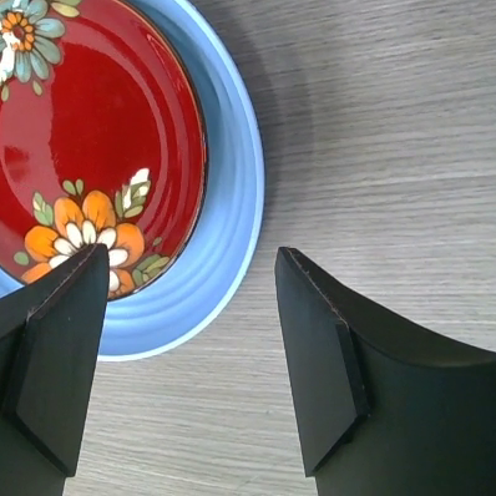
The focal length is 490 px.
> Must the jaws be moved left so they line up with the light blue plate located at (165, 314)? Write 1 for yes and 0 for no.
1
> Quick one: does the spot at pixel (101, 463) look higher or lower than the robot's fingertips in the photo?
lower
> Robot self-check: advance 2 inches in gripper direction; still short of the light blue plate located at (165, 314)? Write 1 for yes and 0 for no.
0
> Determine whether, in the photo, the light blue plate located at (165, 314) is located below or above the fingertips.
below
